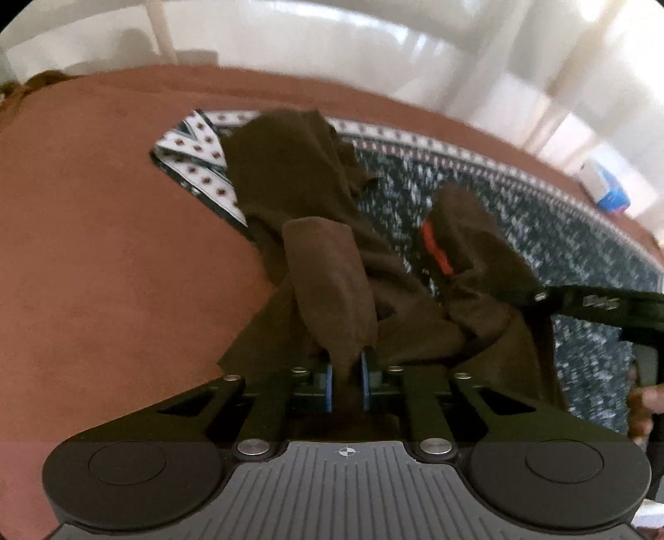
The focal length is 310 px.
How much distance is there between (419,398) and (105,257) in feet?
0.874

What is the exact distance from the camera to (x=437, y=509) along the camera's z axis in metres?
0.042

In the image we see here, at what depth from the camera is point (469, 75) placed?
1.201ft

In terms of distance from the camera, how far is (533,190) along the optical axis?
407 millimetres

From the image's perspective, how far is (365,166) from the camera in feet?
1.034

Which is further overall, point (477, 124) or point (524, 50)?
point (477, 124)

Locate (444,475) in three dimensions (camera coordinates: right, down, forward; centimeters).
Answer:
(2.0, 3.8, 5.0)

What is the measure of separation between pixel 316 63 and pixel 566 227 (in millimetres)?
461

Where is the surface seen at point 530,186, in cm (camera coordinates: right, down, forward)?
(29.6, -14.8, 40.7)

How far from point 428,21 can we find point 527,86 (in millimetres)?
202

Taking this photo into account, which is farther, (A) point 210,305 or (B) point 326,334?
(A) point 210,305

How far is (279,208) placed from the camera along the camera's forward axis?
24.0 cm

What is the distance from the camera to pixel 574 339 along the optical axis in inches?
12.45

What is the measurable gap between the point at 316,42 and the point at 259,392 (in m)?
0.448

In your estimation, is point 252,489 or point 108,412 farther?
point 108,412

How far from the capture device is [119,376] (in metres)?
0.184

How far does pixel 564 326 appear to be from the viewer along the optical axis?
31.9 cm

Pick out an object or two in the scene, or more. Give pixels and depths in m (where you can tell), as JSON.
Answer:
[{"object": "orange strip", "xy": [436, 249]}, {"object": "dark brown garment", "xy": [316, 200], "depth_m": 0.237}, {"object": "blue-and-white box", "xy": [608, 187]}]
